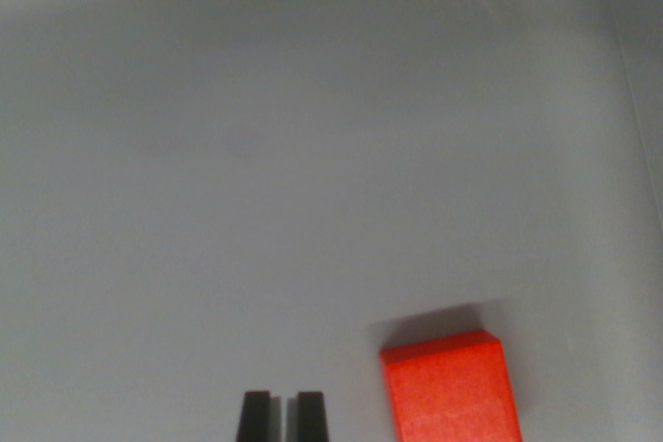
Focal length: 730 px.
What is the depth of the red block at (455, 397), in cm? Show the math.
Actual span: about 4.6 cm
Edge pixels: (391, 410), (512, 386)
Span in the image = sqrt((512 - 391)^2 + (410 - 386)^2) = 123 px
Distance from the camera = focal length * actual span / span in the image = 730 * 4.6 / 123 = 27.3 cm
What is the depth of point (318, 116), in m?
0.291
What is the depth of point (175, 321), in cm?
29.1
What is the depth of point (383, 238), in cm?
29.3
